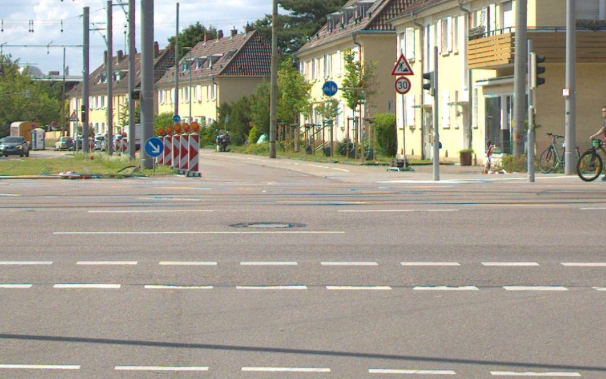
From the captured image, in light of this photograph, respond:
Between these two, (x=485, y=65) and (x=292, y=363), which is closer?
(x=292, y=363)

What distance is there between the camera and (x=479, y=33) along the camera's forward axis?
74632mm

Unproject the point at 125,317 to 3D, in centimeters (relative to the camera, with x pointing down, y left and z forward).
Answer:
(87, 121, 1341)

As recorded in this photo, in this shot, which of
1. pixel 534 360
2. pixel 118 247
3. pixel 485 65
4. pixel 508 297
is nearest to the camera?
pixel 534 360

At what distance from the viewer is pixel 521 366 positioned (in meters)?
11.4

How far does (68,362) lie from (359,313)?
3023 millimetres

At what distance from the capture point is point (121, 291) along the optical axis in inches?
588

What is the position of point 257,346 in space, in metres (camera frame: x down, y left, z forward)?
(0.96, 0.28, 12.08)

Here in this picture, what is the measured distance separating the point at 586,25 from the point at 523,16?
15029mm

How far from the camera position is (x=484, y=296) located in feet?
49.7

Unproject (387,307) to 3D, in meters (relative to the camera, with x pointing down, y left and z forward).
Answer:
(0.85, -0.61, 14.20)

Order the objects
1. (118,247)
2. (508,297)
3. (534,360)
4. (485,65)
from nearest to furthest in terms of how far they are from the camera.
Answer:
(534,360), (508,297), (118,247), (485,65)

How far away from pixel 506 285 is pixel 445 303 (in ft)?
4.43

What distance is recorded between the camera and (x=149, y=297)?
47.9ft

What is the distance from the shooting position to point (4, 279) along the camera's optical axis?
15664mm

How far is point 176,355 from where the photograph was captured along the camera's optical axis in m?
11.7

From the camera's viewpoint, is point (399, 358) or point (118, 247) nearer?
point (399, 358)

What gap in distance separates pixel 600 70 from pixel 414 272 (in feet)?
155

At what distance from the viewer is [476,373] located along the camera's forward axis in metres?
11.1

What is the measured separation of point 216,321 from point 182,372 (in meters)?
2.25

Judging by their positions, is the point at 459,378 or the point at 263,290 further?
the point at 263,290

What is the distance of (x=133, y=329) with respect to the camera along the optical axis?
42.2ft

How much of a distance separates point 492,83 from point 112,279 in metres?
57.7
